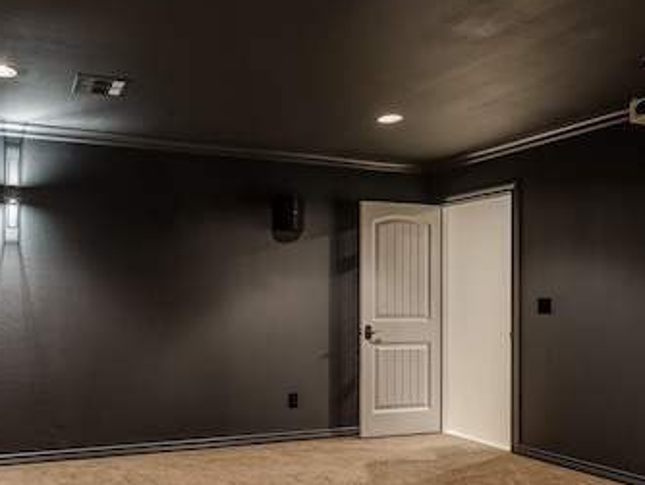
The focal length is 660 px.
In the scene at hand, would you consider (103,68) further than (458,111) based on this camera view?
No

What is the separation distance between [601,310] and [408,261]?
1689 millimetres

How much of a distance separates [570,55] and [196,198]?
2860 mm

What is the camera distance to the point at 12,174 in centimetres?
458

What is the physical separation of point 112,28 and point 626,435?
4.15m

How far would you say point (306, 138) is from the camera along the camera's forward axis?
17.4 feet

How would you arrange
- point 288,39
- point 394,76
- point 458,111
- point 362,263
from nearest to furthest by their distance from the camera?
1. point 288,39
2. point 394,76
3. point 458,111
4. point 362,263

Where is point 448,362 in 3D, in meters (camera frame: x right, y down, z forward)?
(1.15, 1.14, 6.41)

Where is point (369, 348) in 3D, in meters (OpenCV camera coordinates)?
(0.39, 0.94, 5.89)

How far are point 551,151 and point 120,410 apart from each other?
385 cm

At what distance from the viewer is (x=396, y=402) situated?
603 cm

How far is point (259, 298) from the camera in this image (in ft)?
18.3

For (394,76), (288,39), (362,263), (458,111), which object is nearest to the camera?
(288,39)

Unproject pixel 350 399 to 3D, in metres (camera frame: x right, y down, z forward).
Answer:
(0.23, 1.41, 5.93)

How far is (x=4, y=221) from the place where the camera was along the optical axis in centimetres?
452

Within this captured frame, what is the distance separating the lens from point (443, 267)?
21.0 ft

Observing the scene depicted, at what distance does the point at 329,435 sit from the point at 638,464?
89.9 inches

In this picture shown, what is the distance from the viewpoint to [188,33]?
3.15m

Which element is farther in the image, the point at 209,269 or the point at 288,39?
the point at 209,269

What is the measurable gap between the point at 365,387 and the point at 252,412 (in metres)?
1.05

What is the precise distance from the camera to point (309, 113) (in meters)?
4.61

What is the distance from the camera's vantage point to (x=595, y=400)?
16.2 feet

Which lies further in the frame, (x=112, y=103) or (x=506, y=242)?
(x=506, y=242)
